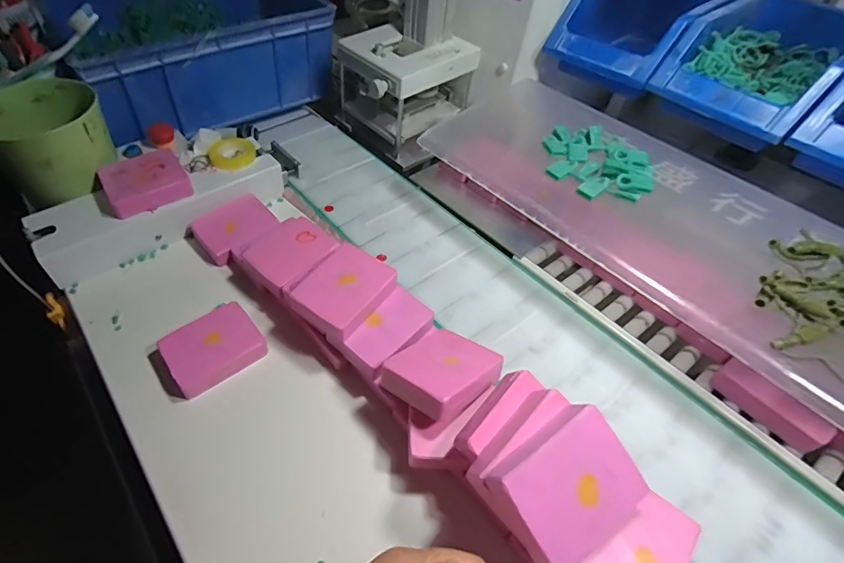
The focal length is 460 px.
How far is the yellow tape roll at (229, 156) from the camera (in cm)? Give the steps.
Opposite edges: (207, 154), (256, 154)
Actual size ≈ 5.6 cm
Size in the image = 256 - 207 = 49 px
Depth = focal length · actual size / size in the image = 460 · 5.6 / 49 = 52.6 cm
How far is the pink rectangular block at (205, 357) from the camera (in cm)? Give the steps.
Opposite edges: (168, 373), (256, 326)
Actual size ≈ 8.7 cm
Size in the image = √((256 - 168)² + (373 - 326)²) = 100 px
Depth = focal length · actual size / size in the image = 460 · 8.7 / 100 = 40.0 cm
